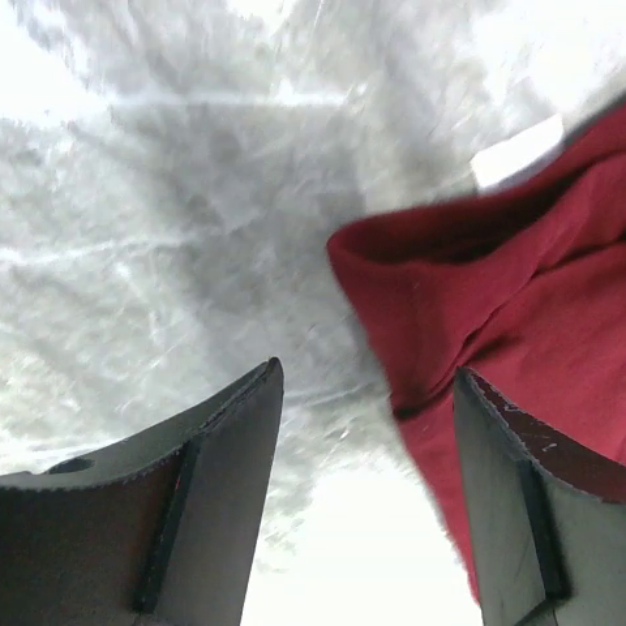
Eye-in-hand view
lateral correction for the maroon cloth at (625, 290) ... right 9.6 cm
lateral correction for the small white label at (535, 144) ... right 5.2 cm
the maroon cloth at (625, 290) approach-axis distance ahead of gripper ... 5.1 cm
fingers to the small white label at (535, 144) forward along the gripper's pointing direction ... 6.3 cm
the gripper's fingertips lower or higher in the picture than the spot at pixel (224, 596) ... higher
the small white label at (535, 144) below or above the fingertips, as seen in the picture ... above
